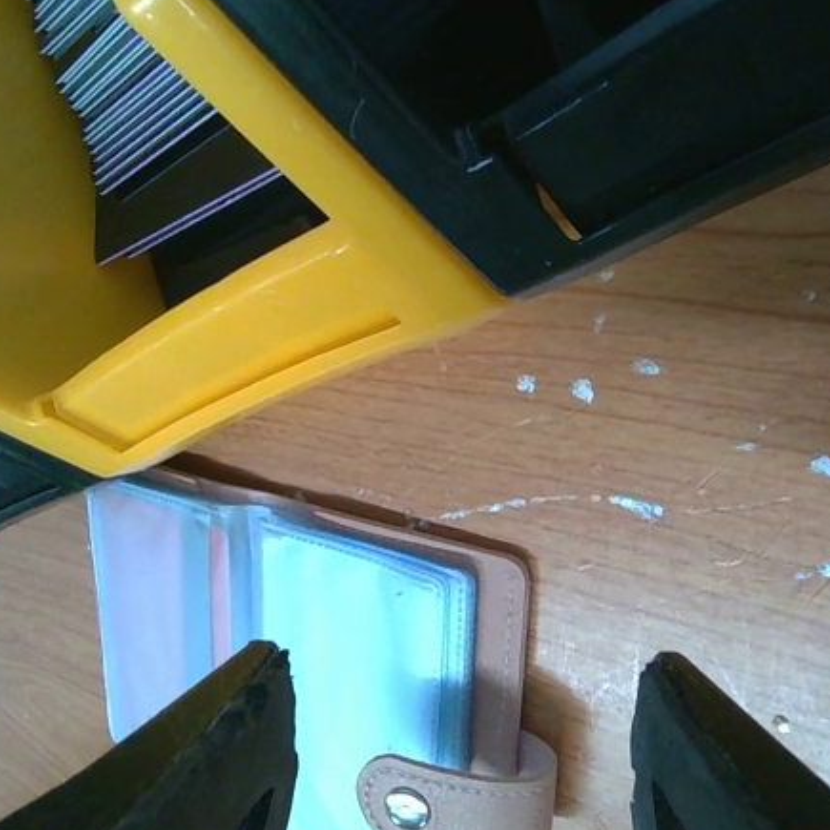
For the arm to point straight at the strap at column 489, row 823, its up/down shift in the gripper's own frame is 7 centimeters down.
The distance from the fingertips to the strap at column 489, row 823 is 7 centimeters.
